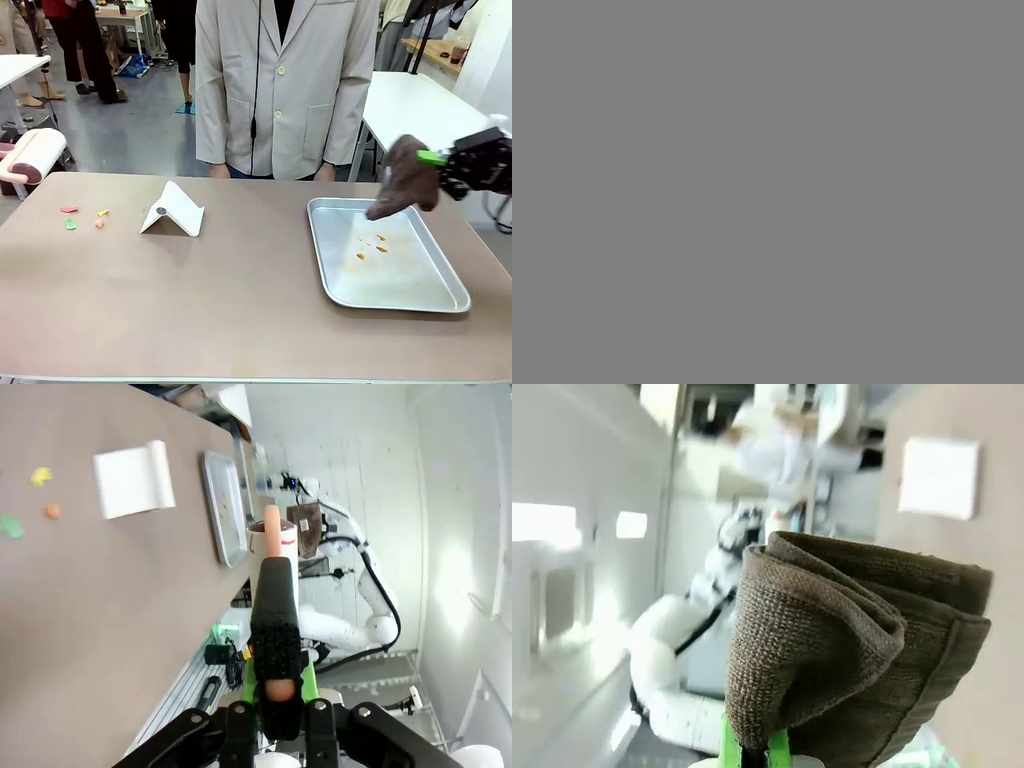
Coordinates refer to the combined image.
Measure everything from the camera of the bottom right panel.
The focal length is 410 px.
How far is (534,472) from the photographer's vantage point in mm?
2367

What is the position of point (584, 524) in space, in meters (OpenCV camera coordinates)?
(-1.540, -0.464, 3.215)

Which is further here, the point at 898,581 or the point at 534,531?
the point at 534,531

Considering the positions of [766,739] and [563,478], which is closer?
[766,739]

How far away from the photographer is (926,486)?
1.865 feet

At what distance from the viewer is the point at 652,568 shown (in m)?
5.303

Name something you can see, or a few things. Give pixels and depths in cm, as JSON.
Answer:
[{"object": "folded cloth", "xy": [851, 659], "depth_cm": 11.7}]

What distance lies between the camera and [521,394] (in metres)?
2.052

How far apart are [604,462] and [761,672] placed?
3.872 m

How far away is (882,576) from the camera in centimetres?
13.4

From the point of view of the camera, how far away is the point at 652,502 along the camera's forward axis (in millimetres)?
5092

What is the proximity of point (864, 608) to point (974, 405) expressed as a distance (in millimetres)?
579

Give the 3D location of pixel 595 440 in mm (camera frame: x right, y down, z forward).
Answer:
(-1480, -1212, 3244)

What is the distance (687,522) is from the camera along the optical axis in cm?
551.0

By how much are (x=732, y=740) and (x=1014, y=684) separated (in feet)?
1.353

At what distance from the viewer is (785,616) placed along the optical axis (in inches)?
4.42

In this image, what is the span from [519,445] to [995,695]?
266.9 cm

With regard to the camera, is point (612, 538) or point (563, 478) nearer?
point (563, 478)
